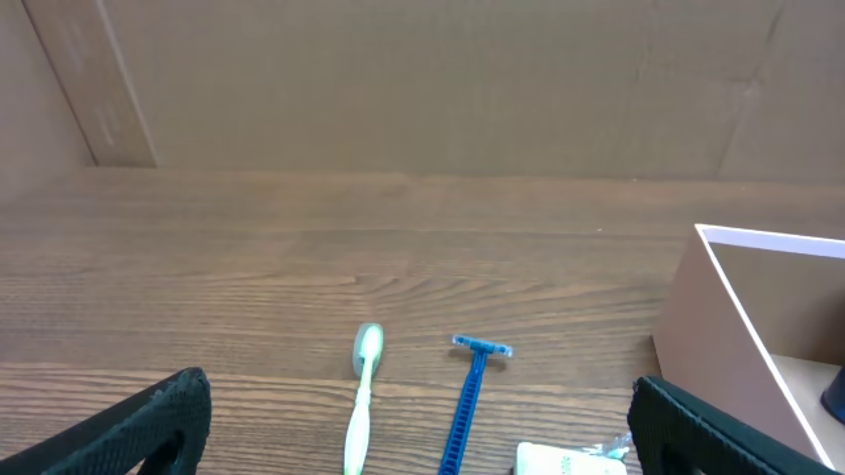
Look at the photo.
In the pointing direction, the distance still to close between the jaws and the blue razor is 17 centimetres.
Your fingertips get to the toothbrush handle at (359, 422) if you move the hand 4 centimetres to the left, 14 centimetres down and 11 centimetres forward.
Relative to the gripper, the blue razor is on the right.
